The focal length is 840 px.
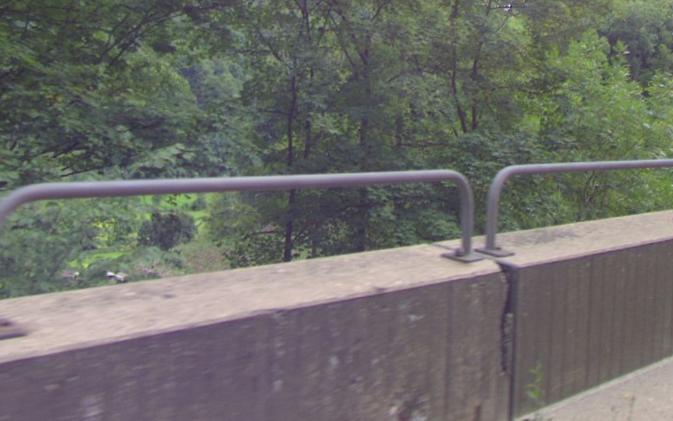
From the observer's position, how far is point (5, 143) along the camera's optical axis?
12182 mm

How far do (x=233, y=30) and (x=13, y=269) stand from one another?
7373mm

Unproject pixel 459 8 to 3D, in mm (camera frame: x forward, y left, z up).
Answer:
(16924, -2457, 3917)

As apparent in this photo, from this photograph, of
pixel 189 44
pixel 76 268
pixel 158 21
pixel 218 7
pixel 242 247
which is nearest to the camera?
pixel 76 268

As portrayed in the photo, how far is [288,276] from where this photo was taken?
18.3 meters

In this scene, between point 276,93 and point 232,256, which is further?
point 232,256

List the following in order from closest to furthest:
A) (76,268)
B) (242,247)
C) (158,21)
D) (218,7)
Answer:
(76,268)
(218,7)
(158,21)
(242,247)

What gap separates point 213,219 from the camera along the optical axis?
70.7 feet

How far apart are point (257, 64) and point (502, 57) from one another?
6097 mm

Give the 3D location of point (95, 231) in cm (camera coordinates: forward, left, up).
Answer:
(880, 259, -22)

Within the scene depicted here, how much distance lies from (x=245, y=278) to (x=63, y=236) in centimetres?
956

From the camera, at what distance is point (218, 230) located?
21498 millimetres

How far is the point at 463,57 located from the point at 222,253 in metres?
7.63

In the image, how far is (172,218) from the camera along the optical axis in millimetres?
14302

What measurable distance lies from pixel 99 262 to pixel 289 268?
1036 cm

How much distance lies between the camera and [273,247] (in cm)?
2062

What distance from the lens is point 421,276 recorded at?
1953cm

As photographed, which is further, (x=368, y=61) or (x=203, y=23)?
(x=368, y=61)

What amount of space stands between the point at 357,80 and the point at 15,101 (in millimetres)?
8032

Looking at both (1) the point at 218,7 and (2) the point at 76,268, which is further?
(1) the point at 218,7

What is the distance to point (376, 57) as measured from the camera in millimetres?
19784

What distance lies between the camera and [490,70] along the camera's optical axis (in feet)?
62.5

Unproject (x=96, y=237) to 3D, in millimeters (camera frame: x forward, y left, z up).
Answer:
(10146, 2968, -334)
